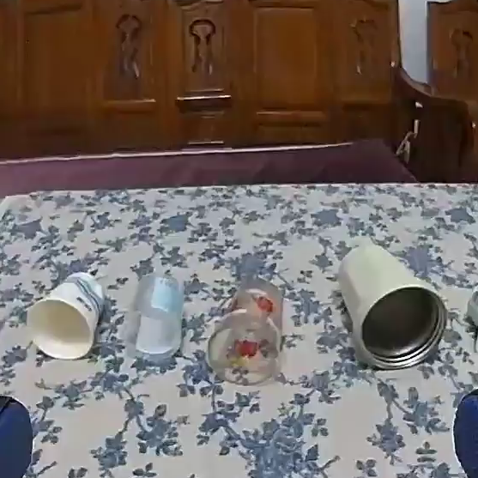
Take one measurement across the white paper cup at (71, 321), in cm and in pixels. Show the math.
Real size ≈ 6.7 cm
Opposite edges: (49, 292), (91, 346)
Apparent size = √((91 − 49)² + (346 − 292)²) = 68 px
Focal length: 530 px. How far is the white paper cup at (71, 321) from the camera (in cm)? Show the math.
Distance = focal length × real size / apparent size = 530 × 6.7 / 68 = 52.2 cm
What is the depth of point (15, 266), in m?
0.68
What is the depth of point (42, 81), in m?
1.48
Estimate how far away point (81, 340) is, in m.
0.51
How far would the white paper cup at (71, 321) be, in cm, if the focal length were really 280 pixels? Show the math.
Distance = focal length × real size / apparent size = 280 × 6.7 / 68 = 27.6 cm
